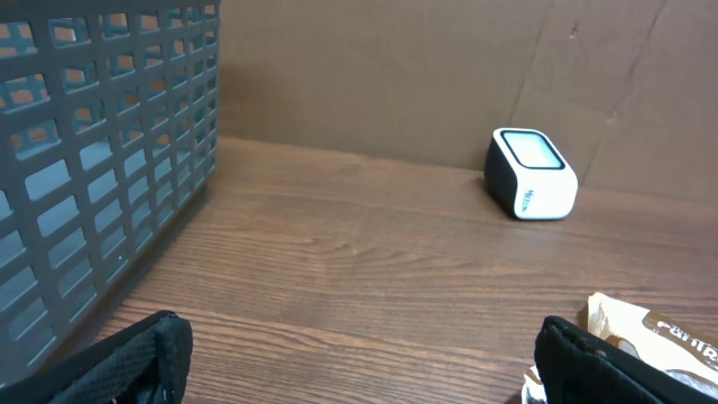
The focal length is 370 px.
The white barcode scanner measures 11.6 centimetres across.
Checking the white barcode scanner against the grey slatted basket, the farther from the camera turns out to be the white barcode scanner.
